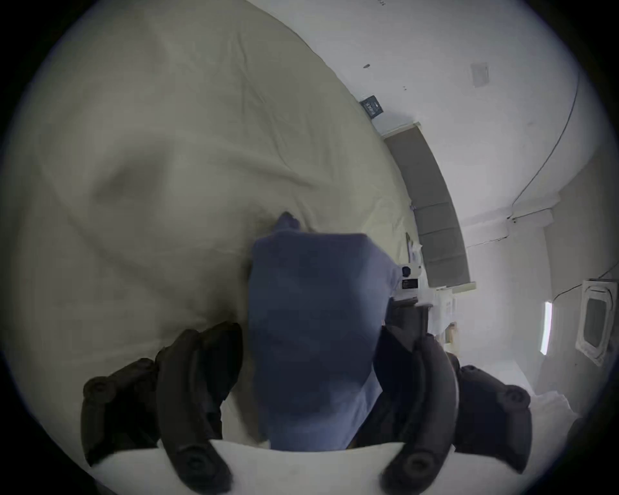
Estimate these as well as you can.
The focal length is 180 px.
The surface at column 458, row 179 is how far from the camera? approx. 1.729 m
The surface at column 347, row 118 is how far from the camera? approx. 0.427 m
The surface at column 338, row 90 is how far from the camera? approx. 0.495 m
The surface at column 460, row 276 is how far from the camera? approx. 0.795 m
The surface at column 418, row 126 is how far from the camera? approx. 1.007 m
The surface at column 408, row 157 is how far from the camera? approx. 1.027 m
